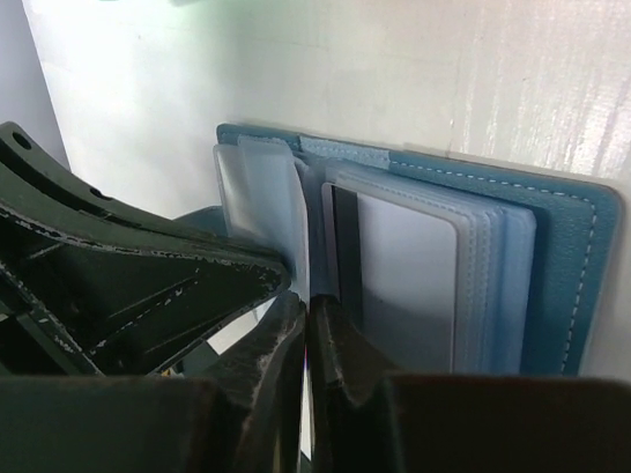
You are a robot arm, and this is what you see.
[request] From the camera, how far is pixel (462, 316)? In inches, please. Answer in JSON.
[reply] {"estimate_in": 4.5}
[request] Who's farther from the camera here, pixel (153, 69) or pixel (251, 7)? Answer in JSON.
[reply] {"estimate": "pixel (153, 69)"}
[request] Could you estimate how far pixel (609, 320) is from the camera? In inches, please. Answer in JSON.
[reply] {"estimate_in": 3.7}
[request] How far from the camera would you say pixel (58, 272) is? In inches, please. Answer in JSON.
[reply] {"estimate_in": 6.1}
